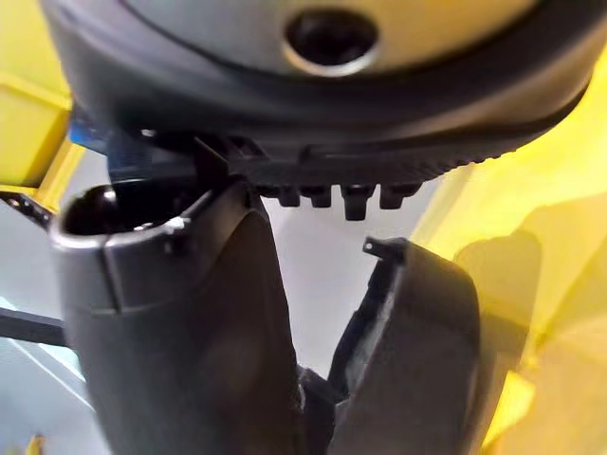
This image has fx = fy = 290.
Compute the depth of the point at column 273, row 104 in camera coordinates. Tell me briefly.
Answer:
Depth: 5.0 cm.
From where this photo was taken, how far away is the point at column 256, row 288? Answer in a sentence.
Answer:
The camera is 6.2 cm from the point at column 256, row 288.
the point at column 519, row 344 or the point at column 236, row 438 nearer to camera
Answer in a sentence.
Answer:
The point at column 236, row 438 is closer.
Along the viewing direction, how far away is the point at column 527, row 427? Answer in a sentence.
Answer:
It's 8.3 cm away.
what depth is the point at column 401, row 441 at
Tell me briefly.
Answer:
Roughly 8.2 cm.
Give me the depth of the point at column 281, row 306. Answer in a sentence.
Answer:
That's 7.1 cm.
